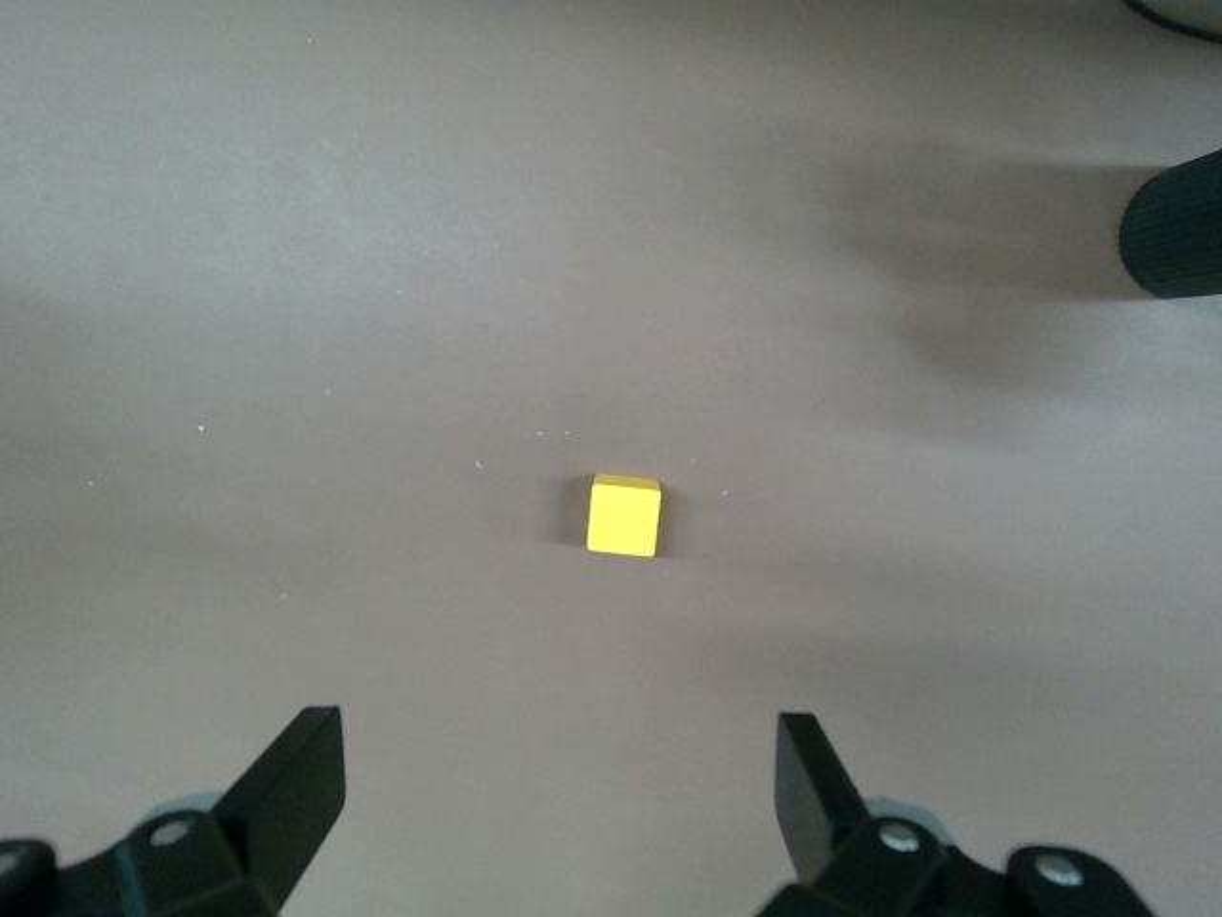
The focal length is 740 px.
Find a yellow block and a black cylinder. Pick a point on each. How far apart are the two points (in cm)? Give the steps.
Yellow block: pixel (623, 518), depth ≈ 53.6 cm
Black cylinder: pixel (1173, 230), depth ≈ 48.0 cm
Difference across the image ≈ 40.9 cm
Depth difference = 53.6 - 48.0 = 5.6 cm
Distance = sqrt(difference across the image^2 + depth difference^2) = sqrt(40.9^2 + 5.6^2) = 41.3 cm
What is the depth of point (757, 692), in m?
0.60
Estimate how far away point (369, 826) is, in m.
0.63
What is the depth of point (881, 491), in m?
0.57
